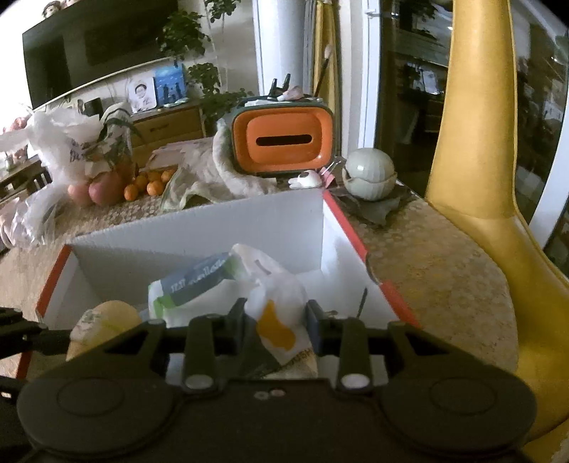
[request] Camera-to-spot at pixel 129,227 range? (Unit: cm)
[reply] The depth is 22.4 cm.
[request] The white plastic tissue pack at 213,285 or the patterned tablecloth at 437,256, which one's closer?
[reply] The white plastic tissue pack.
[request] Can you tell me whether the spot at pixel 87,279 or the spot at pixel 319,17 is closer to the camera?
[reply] the spot at pixel 87,279
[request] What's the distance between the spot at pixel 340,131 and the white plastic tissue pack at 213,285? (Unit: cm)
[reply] That's roughly 158.5 cm.
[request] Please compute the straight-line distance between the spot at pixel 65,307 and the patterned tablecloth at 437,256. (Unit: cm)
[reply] They're about 44.9 cm apart.
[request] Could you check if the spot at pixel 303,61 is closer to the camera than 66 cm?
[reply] No
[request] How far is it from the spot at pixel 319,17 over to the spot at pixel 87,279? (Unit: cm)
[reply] approx 153.1 cm
